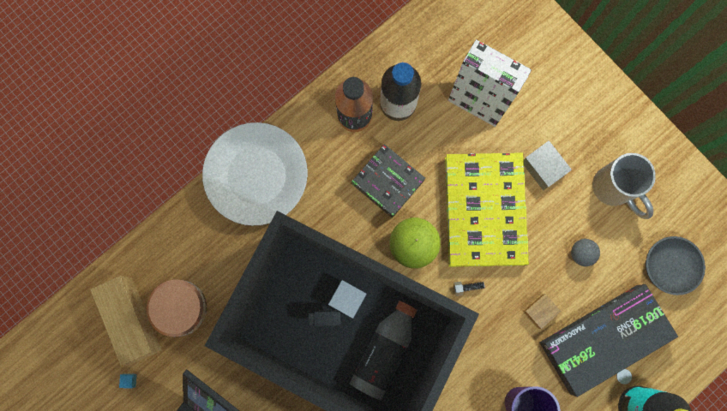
Measured in 3D, the distance from the bolt at [466, 287] to the bowl at [675, 265] is 0.326 meters.
Measured in 3D, the distance from point [276, 282] to the plug at [325, 318] is 0.107 meters.
Measured in 3D, the distance from the can at [177, 308] to point [317, 160] is 0.313 meters.
Measured in 3D, the distance from point [623, 362] to point [421, 122] is 0.475 meters.
Measured in 3D, the distance from point [567, 122] to point [450, 205] is 0.238 meters.
The range from the camera to the bolt at [466, 287] is 1.107 meters.
